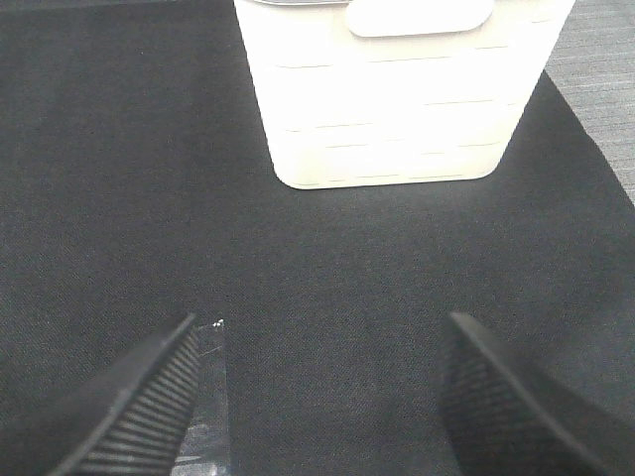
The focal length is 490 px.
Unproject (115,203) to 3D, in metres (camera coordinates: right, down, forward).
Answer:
(-0.183, -0.015, 0.453)

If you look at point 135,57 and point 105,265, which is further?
point 135,57

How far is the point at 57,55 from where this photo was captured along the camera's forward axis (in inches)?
23.66

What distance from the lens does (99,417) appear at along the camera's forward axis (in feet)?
0.261

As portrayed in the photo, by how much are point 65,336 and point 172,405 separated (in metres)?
0.315

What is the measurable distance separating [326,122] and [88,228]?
228 millimetres

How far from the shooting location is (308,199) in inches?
17.79

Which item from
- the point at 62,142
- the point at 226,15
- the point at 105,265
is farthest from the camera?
the point at 226,15

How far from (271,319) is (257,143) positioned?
197 millimetres

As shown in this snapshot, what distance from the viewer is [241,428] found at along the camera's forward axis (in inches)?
13.02

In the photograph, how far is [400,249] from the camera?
0.416 m

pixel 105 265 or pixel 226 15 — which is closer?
pixel 105 265

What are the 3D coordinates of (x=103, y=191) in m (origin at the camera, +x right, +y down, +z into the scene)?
(-0.198, -0.027, 0.462)

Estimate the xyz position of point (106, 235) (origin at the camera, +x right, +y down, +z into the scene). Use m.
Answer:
(-0.182, 0.013, 0.431)

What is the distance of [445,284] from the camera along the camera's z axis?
0.395 metres

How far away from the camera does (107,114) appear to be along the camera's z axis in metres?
0.531

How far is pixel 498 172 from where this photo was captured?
0.468 metres

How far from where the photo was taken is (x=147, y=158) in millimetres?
489

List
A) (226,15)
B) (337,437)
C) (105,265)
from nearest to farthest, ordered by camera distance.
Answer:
(337,437)
(105,265)
(226,15)

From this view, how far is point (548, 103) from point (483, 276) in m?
0.237

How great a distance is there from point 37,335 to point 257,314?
0.164 meters

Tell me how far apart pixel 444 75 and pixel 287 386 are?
0.246m
